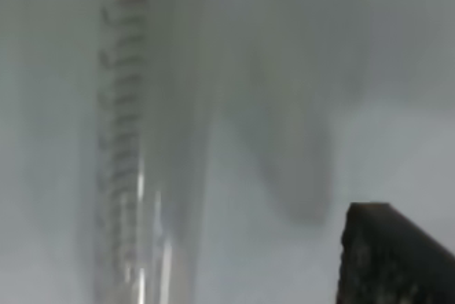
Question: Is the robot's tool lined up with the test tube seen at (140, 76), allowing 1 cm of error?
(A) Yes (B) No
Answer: B

